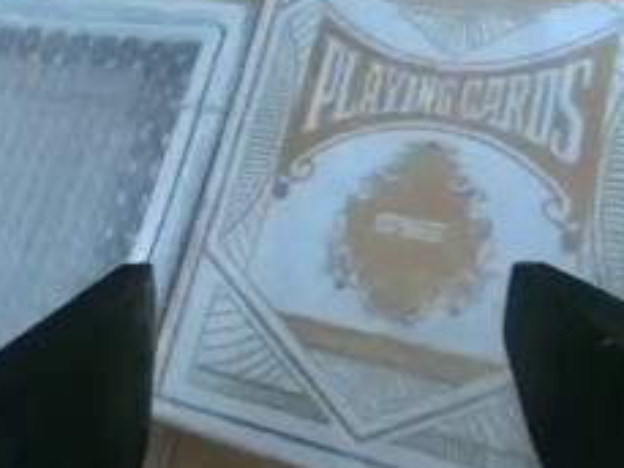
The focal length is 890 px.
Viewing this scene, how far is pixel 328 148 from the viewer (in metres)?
0.14

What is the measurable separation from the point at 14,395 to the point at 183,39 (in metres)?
0.09

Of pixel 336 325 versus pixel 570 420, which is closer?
pixel 570 420

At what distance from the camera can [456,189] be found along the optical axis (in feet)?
0.41

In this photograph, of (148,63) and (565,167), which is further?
(148,63)

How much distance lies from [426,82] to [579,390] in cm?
5.8

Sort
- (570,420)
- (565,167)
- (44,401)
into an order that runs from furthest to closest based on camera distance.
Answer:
1. (565,167)
2. (570,420)
3. (44,401)

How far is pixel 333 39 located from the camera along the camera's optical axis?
14.0 centimetres

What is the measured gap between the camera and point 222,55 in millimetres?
144

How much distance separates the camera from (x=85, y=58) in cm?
15.1

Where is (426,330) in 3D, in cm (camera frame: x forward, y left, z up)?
(11.9, -1.5, -1.2)

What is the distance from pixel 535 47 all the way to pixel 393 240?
35 millimetres

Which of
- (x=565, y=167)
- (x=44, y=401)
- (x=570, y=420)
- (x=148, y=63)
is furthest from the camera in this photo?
(x=148, y=63)

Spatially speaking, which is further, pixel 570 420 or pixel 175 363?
pixel 175 363

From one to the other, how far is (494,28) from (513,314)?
0.157 feet

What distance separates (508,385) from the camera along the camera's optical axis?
0.11 m

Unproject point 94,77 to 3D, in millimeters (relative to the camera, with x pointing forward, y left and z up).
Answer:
(149, 38, 27)

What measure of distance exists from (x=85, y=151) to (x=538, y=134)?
7.2 cm

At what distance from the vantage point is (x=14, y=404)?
0.07 metres

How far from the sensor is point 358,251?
12.7 cm

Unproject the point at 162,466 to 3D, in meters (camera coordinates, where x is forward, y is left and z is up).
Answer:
(0.128, 0.022, -0.033)

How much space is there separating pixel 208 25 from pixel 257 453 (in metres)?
0.07

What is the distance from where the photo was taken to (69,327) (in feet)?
0.28
